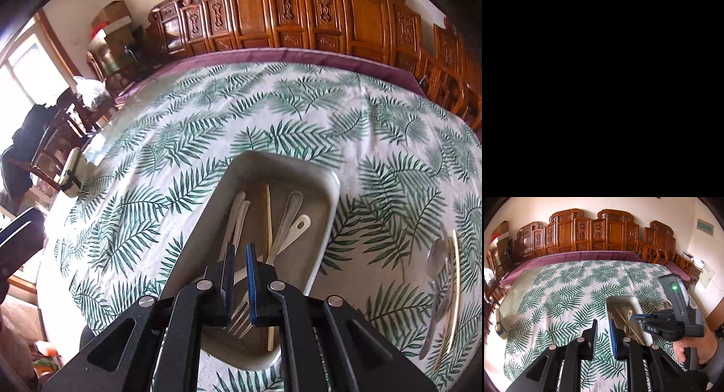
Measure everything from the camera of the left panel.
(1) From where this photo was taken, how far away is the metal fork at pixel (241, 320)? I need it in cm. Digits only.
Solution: 17.5
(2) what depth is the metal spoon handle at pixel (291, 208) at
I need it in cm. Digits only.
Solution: 21.9
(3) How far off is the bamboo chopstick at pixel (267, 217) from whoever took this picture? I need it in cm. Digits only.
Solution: 21.9
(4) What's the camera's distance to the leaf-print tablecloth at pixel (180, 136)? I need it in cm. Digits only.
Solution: 35.1
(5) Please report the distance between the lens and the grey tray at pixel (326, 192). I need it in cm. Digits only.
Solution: 19.3
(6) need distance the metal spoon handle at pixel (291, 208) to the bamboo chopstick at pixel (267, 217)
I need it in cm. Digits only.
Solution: 3.1
